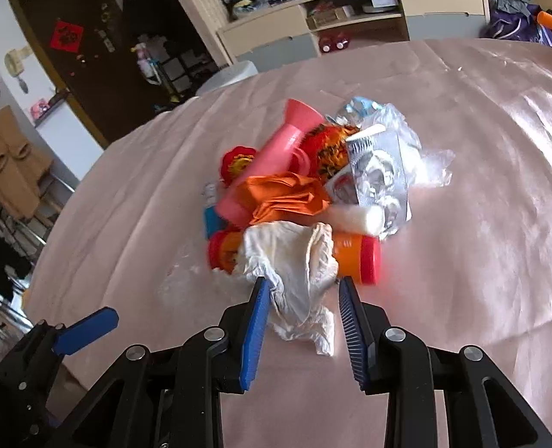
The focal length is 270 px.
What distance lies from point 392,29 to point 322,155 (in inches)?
59.45

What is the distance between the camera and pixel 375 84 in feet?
0.84

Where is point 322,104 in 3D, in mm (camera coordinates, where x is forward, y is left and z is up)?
(267, -48, 131)

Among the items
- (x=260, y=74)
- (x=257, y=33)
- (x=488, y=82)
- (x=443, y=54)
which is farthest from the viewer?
(x=257, y=33)

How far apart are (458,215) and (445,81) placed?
18.8 cm

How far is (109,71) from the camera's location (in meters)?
1.71

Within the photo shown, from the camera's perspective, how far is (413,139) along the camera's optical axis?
0.14 metres

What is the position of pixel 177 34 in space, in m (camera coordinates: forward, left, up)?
(1.486, 0.763, 1.379)

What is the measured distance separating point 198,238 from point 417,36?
1429 mm

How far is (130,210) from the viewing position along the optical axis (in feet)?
0.98

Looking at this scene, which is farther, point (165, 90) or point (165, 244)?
point (165, 90)

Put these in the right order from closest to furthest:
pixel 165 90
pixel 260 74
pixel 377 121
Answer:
pixel 377 121 → pixel 260 74 → pixel 165 90

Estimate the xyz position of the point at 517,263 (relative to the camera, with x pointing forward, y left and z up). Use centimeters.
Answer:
(9.6, -12.7, -2.2)

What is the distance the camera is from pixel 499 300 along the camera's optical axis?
3.63 inches

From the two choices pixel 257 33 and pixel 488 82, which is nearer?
pixel 488 82

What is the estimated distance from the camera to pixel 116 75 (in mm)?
1778

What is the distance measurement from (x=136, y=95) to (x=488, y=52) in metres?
2.58

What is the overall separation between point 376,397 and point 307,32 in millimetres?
1499

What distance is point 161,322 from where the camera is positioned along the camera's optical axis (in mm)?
173

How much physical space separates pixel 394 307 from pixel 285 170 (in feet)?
0.32

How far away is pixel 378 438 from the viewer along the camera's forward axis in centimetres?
8.2

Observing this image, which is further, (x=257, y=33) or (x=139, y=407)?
(x=257, y=33)

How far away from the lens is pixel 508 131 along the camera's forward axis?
14.3cm
